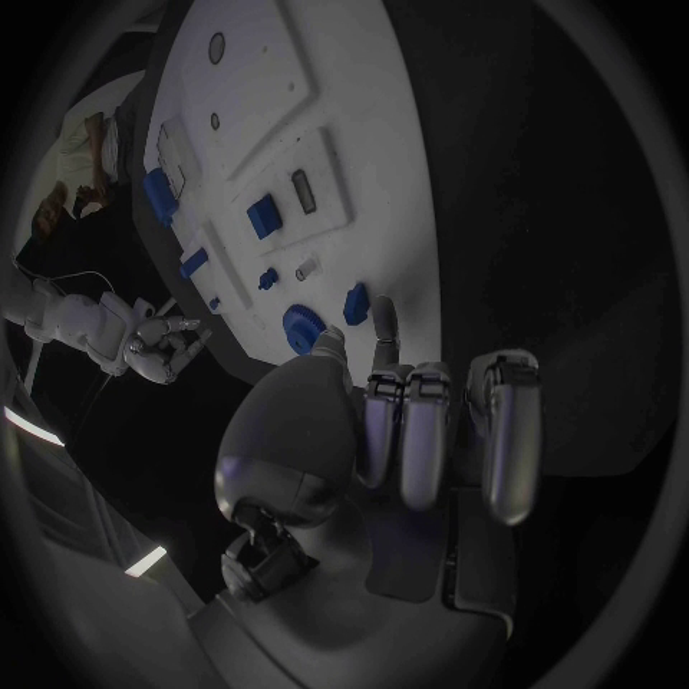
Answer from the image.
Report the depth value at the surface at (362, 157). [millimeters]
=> 91
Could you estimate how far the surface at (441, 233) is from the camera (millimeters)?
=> 104
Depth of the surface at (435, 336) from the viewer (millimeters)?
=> 145
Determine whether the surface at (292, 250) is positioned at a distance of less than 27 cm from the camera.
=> Yep
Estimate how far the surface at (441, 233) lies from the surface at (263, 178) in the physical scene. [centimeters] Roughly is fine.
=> 13
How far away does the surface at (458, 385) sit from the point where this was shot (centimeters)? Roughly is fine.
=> 17
